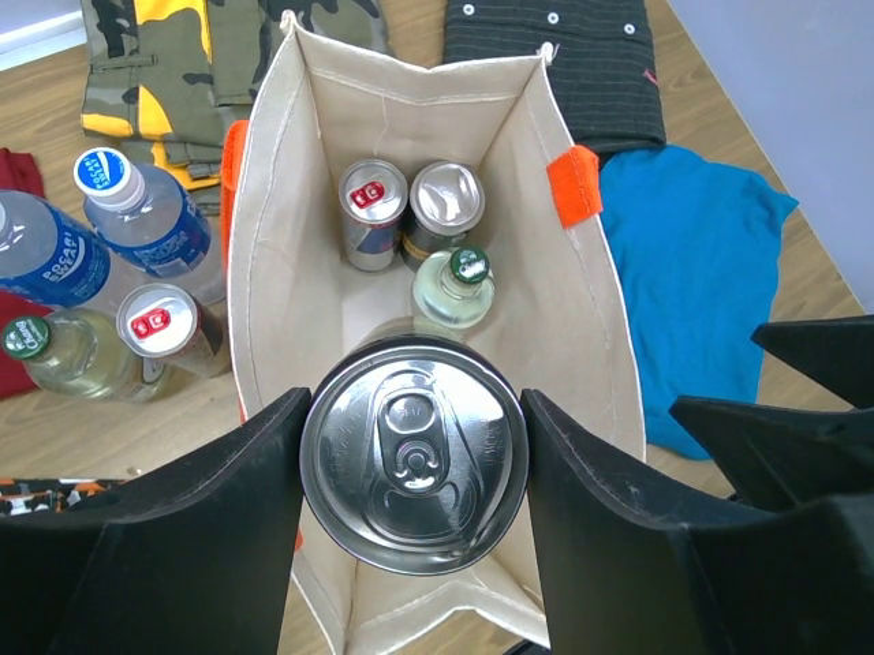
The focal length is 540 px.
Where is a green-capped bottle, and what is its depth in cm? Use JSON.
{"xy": [71, 351], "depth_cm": 34.0}
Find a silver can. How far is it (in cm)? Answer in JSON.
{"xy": [372, 183], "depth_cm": 39.7}
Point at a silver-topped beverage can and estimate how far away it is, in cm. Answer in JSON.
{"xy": [447, 198], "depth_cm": 38.9}
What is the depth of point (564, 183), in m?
0.297
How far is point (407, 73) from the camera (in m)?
0.284
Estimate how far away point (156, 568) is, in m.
0.063
